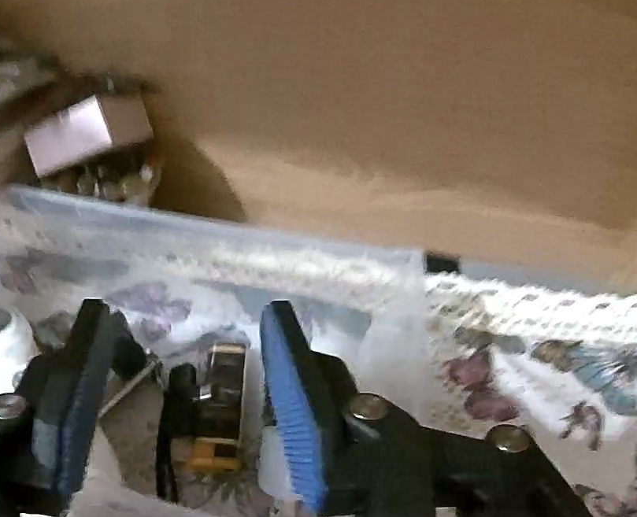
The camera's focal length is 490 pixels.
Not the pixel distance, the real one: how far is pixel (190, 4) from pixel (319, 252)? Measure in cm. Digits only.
19.4
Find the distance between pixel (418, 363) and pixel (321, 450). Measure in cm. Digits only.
13.9
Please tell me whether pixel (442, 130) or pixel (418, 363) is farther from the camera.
pixel (442, 130)
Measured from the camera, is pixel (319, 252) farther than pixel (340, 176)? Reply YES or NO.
NO
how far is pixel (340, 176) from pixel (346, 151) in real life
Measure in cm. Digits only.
2.2
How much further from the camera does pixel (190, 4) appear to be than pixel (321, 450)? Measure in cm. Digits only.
22.0
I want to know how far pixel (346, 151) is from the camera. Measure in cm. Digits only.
35.7
